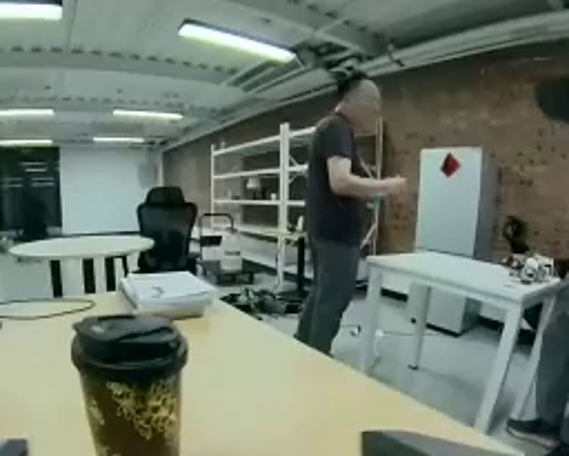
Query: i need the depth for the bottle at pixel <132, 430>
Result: ~0.20 m.
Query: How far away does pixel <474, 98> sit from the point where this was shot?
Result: ~3.06 m.
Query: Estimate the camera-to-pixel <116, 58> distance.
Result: ~3.45 m.
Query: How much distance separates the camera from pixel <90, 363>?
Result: ~0.19 m.
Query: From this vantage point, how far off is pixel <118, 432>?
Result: ~0.19 m.
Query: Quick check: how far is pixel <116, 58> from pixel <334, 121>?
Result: ~3.16 m.
